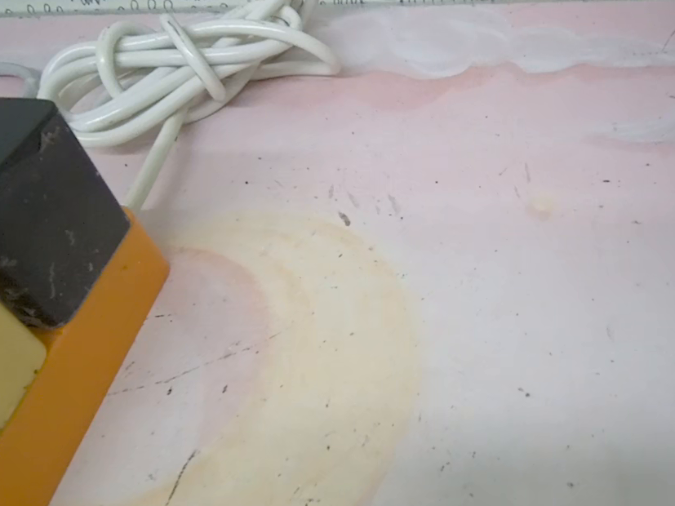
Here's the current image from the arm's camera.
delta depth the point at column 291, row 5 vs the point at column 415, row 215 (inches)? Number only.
2.8
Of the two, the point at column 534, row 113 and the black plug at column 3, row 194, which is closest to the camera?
black plug at column 3, row 194
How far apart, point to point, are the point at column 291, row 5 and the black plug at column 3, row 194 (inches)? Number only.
7.6
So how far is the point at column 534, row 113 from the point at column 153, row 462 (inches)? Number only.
9.0
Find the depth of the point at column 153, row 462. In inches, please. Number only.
8.1
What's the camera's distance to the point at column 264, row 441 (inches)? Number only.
7.9
